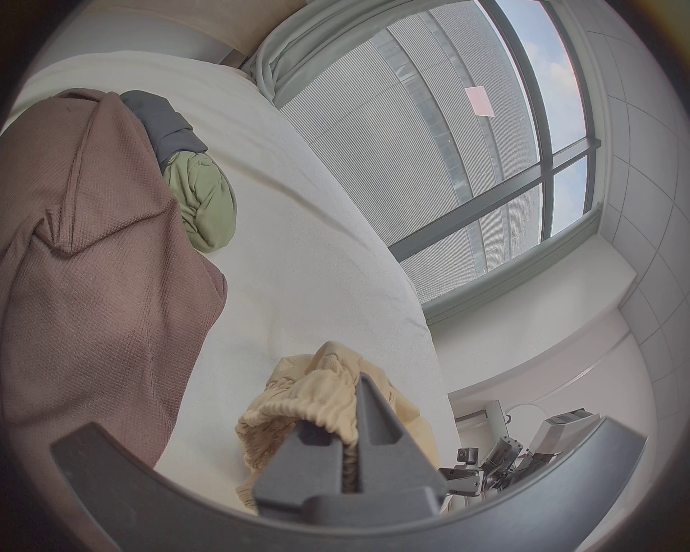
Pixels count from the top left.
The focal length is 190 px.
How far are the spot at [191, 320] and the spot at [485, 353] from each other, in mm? 2182
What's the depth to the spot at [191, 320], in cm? 12.9
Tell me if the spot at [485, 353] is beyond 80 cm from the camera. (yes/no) yes
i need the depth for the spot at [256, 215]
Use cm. 28.2
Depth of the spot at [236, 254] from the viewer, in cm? 21.9
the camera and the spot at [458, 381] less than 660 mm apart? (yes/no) no
